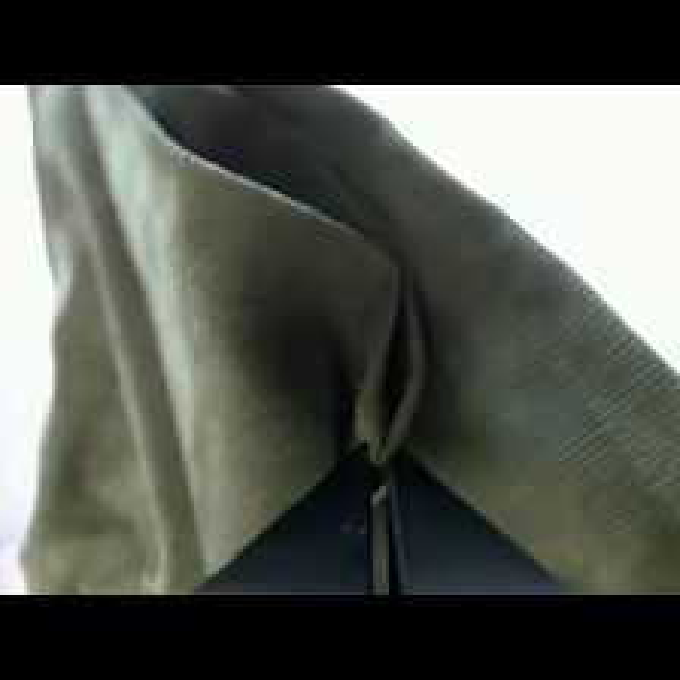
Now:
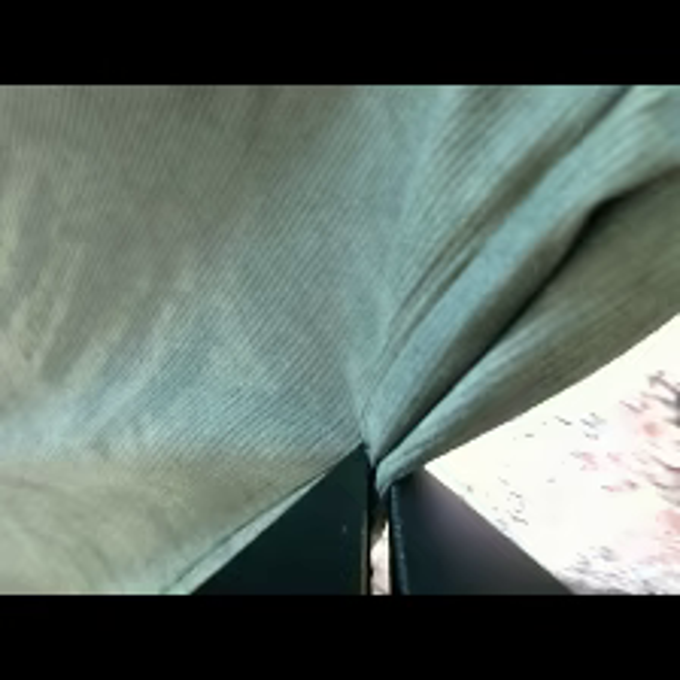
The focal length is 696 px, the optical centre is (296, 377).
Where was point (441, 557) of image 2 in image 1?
on the gripper
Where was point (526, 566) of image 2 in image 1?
on the gripper
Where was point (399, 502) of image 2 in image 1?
on the gripper
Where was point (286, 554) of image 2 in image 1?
on the gripper
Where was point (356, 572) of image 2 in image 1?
on the gripper
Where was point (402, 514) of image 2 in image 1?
on the gripper
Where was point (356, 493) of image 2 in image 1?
on the gripper
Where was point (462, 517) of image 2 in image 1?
on the gripper
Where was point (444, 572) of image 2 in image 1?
on the gripper
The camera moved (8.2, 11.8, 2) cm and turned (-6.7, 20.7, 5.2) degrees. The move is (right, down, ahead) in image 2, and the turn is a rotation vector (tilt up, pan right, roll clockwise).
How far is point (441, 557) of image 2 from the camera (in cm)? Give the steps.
Same point in image 1: it moves with the camera, so can't triangulate
Depth: about 10.9 cm
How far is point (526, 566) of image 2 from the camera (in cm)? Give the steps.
Same point in image 1: it moves with the camera, so can't triangulate
Depth: about 10.6 cm
